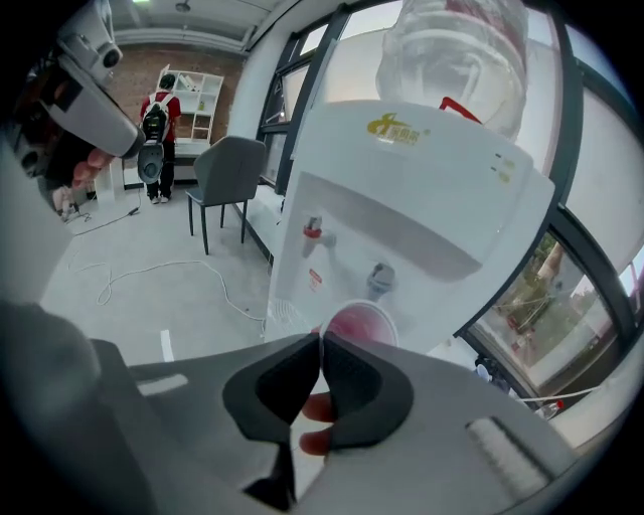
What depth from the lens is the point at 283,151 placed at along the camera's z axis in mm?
1199

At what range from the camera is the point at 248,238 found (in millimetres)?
1291

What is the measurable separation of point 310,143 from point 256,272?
98.3 centimetres

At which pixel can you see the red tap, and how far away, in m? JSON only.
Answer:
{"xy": [313, 231], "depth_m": 0.191}

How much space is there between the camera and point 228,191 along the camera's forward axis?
804mm

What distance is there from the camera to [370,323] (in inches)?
5.09

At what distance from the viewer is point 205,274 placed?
33.45 inches

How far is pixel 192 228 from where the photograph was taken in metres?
1.055

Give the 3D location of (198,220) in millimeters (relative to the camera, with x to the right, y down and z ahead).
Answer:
(-1245, -378, 1271)

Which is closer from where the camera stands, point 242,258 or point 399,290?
point 399,290

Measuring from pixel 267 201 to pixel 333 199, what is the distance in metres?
1.105

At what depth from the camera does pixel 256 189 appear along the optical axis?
37.86 inches

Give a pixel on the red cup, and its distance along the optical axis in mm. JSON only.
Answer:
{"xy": [359, 328], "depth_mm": 131}

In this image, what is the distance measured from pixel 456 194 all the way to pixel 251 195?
3.712ft

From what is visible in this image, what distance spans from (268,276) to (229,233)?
639 mm

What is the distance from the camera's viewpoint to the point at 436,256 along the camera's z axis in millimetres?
127

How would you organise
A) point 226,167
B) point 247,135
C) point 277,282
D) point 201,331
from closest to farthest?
point 277,282, point 201,331, point 226,167, point 247,135

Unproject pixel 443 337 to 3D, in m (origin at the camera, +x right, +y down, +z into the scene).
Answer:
(0.124, 0.082, 0.121)

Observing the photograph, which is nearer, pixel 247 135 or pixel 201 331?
pixel 201 331

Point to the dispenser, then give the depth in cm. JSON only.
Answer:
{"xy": [423, 191], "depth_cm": 10.7}
